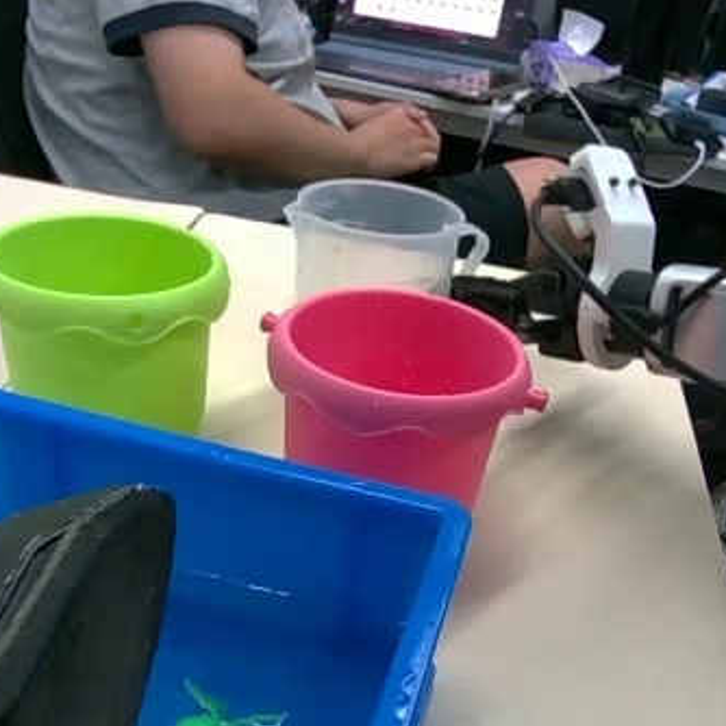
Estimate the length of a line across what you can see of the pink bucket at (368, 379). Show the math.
Physical size: about 10.1 cm
Endpoints: (268, 352), (505, 416)
Size in the image = sqrt((505 - 268)^2 + (416 - 352)^2) = 245 px
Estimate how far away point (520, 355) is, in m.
0.368
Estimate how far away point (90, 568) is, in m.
0.073
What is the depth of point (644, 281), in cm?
44.6
